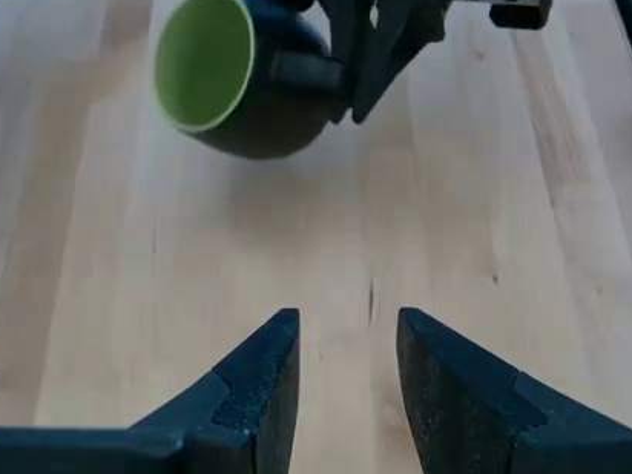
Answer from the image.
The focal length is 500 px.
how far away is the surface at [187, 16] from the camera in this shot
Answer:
Maybe 28.8 cm.
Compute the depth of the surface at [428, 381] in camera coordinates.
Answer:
Maybe 8.5 cm.
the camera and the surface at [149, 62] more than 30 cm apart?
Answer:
yep
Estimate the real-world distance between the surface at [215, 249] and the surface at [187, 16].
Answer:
Estimated: 16.3 cm.
